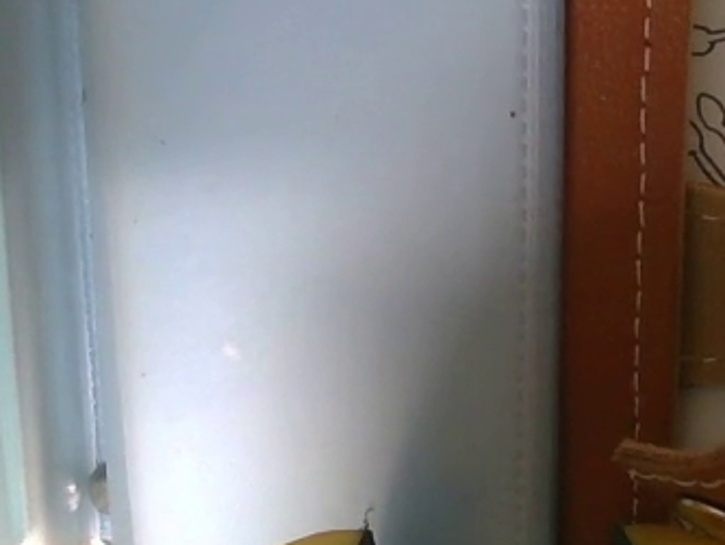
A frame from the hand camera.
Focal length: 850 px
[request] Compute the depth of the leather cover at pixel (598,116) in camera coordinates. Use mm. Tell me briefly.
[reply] Along the camera's viewing axis, the leather cover at pixel (598,116) is 79 millimeters out.
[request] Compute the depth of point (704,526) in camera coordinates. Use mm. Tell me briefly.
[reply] Along the camera's viewing axis, point (704,526) is 82 millimeters out.
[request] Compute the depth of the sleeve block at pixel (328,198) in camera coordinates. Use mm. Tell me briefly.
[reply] Along the camera's viewing axis, the sleeve block at pixel (328,198) is 91 millimeters out.
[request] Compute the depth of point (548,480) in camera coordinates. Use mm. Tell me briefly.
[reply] Along the camera's viewing axis, point (548,480) is 88 millimeters out.
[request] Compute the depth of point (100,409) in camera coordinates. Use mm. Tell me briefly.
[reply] Along the camera's viewing axis, point (100,409) is 117 millimeters out.
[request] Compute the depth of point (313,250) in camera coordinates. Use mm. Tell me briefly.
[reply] Along the camera's viewing axis, point (313,250) is 93 millimeters out.
